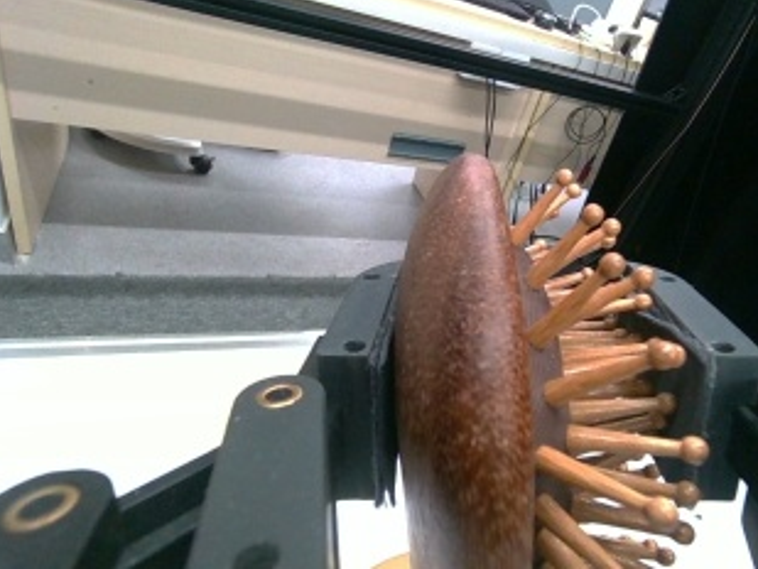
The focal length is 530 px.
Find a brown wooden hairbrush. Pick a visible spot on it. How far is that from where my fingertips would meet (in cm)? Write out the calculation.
Where the fingertips would meet: at (505, 309), depth ≈ 11.4 cm
Brown wooden hairbrush: at (467, 374), depth ≈ 7.2 cm
Forward = object depth − fingertip depth = 7.2 − 11.4 = -4.2 cm
Right of the fingertips ≈ -0.9 cm
Down from the fingertips ≈ 0.6 cm
Total distance = √(forward² + right² + down²) = √((-4.2)² + (-0.9)² + 0.6²) = 4.3 cm
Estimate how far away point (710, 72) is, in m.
1.17
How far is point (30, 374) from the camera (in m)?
0.31
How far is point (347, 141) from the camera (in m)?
1.34
